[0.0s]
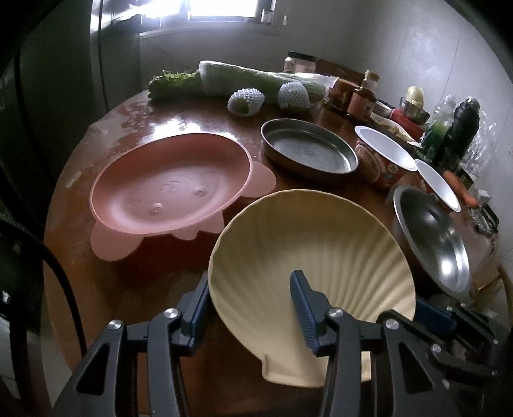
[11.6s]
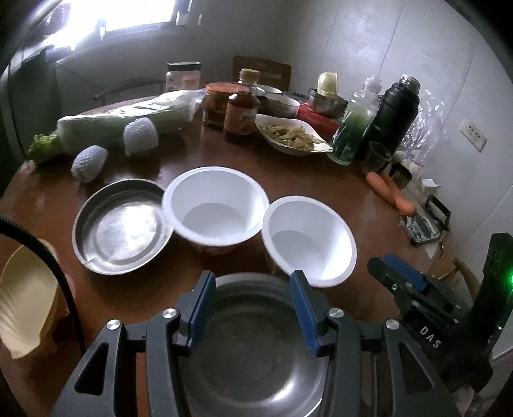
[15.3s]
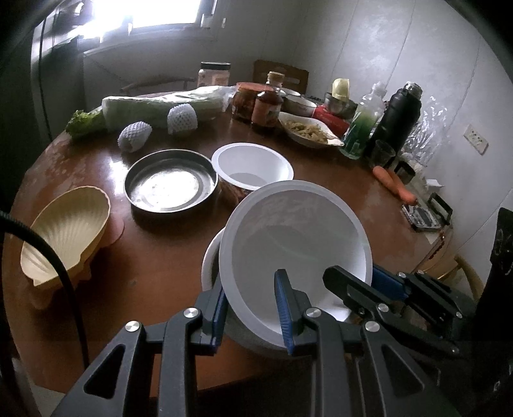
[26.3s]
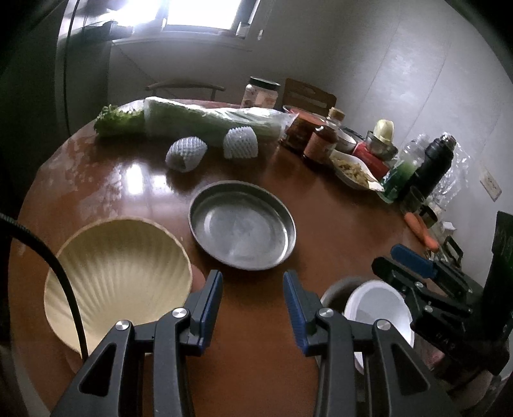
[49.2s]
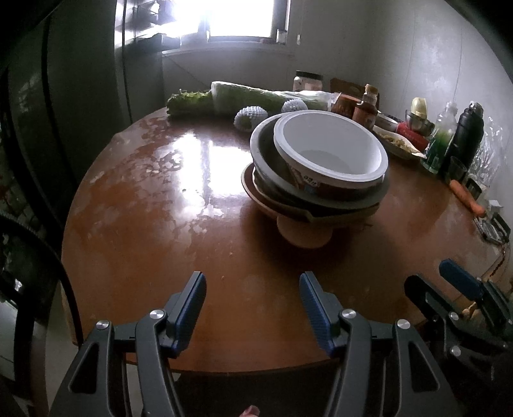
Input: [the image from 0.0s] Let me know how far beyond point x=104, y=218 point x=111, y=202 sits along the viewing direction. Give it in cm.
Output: 2.4cm.
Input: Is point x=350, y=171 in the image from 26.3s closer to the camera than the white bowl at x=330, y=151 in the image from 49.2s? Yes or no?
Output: No.
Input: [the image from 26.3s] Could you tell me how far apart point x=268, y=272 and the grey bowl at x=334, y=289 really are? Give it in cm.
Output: 7.9cm.
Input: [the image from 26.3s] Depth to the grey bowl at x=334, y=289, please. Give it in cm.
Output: 18.1cm.
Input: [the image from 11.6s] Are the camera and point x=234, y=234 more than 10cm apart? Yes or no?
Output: Yes.
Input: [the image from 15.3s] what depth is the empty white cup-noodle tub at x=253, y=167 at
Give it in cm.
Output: 29.9cm.
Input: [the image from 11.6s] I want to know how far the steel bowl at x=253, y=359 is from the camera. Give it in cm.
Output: 15.2cm.
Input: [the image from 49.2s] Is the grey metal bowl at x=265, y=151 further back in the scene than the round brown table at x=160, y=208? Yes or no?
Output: No.
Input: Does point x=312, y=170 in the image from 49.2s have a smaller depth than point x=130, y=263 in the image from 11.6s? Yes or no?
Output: Yes.
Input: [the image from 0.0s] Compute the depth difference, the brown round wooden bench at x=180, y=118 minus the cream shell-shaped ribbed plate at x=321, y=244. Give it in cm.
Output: 12.9cm.
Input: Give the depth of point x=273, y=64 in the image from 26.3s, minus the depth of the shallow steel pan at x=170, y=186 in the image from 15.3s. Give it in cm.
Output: 74.3cm.
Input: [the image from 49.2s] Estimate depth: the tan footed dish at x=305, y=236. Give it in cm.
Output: 14.7cm.
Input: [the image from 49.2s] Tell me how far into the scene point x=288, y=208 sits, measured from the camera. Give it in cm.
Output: 15.5cm.
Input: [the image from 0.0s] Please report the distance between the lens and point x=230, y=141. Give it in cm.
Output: 19.1cm.
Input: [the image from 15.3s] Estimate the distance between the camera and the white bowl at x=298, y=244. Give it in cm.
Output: 16.3cm.
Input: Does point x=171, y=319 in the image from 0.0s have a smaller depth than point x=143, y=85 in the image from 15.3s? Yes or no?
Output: Yes.
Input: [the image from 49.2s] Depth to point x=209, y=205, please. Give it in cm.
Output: 20.5cm.
